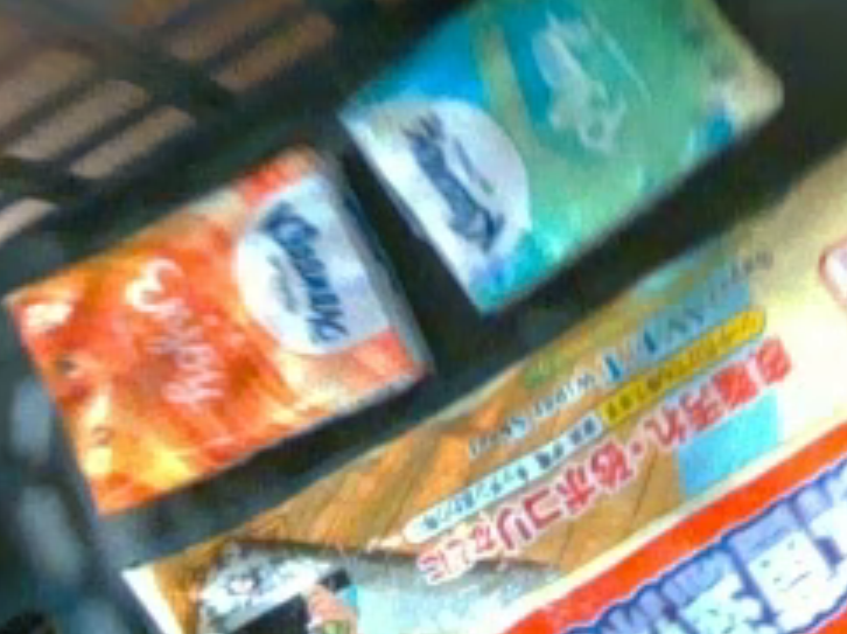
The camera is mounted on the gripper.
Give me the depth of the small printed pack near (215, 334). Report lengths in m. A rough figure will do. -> 0.23 metres
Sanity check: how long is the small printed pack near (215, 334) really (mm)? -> 73 millimetres
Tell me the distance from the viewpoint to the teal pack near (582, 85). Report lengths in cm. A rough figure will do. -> 22 centimetres
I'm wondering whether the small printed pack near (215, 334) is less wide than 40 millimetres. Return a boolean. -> false
